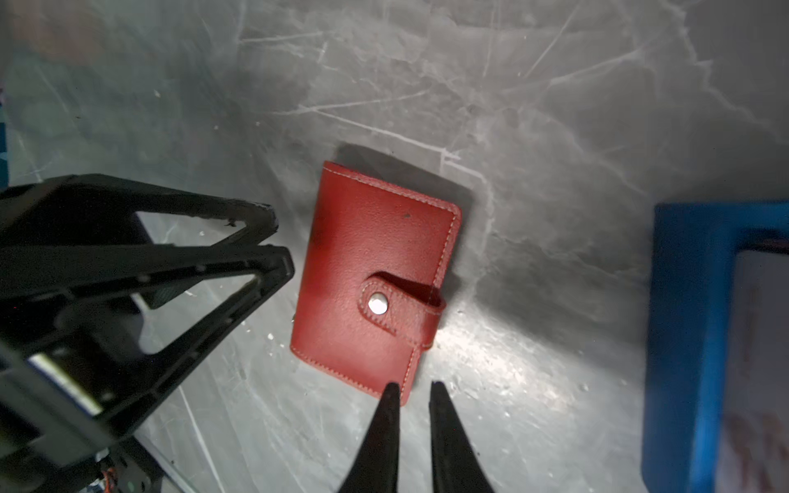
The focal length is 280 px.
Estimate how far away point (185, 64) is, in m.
0.193
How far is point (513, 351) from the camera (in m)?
0.129
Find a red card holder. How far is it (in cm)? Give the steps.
Pixel: (384, 231)
Opposite edges: (355, 386), (394, 185)
Size in the image = sqrt((394 - 355)^2 + (386 - 185)^2) = 205 px
Real size: about 10.1 cm
Depth = focal length * real size / size in the image = 280 * 10.1 / 205 = 13.8 cm
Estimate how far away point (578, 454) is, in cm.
12.3
